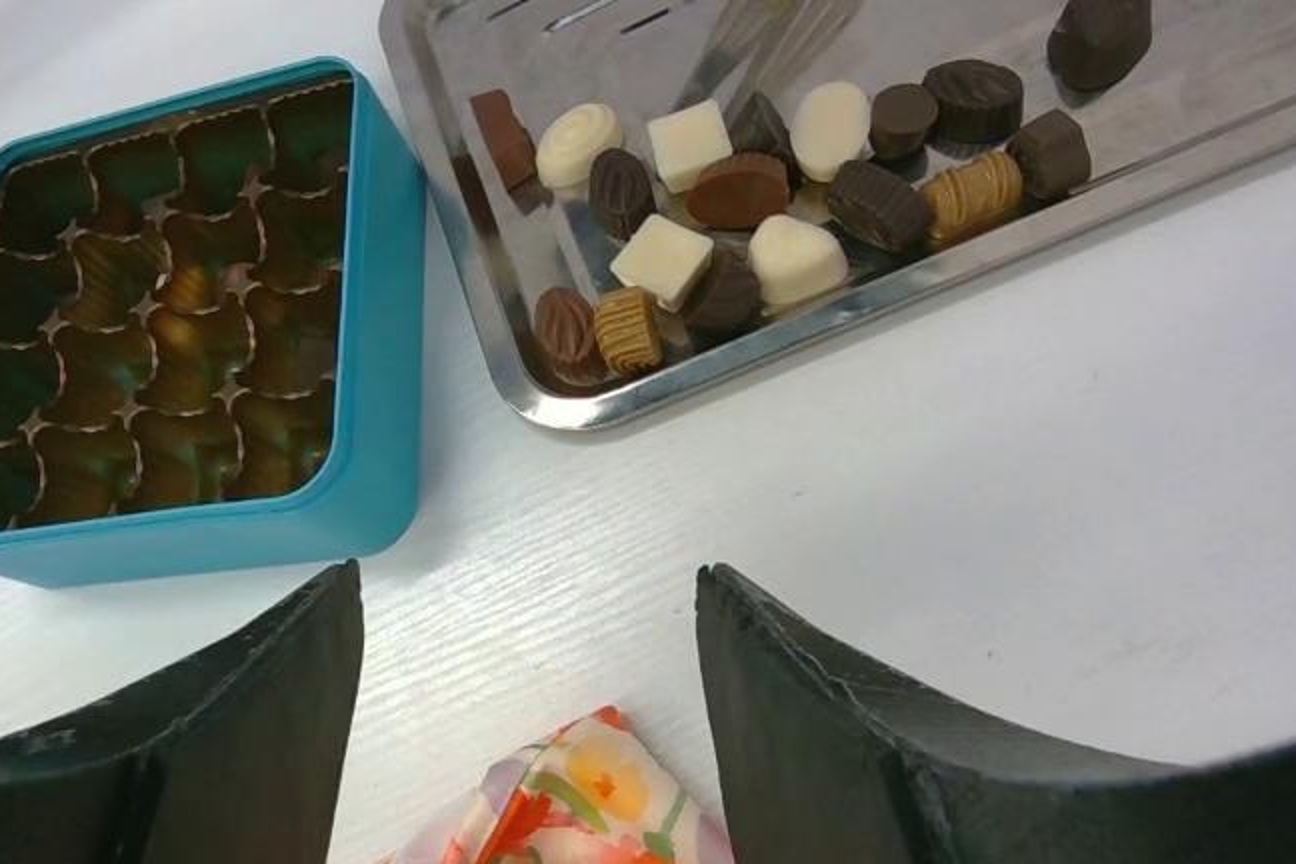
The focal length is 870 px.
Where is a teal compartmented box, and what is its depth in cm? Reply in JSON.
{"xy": [171, 411], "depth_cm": 31.5}
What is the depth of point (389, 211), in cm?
32.5
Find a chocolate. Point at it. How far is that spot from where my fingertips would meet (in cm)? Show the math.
Where the fingertips would meet: at (526, 580), depth ≈ 15.0 cm
Chocolate: at (973, 85), depth ≈ 29.7 cm
Ahead = object depth − fingertip depth = 29.7 − 15.0 = 14.7 cm
Right of the fingertips ≈ 15.3 cm
Down from the fingertips ≈ -15.5 cm
Straight-line distance = √(ahead² + right² + down²) = √(14.7² + 15.3² + (-15.5)²) = 26.3 cm
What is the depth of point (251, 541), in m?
0.294
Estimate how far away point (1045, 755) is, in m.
0.070
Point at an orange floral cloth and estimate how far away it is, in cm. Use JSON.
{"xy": [585, 849], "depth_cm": 25.3}
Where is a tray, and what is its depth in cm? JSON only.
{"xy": [1261, 71], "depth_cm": 28.6}
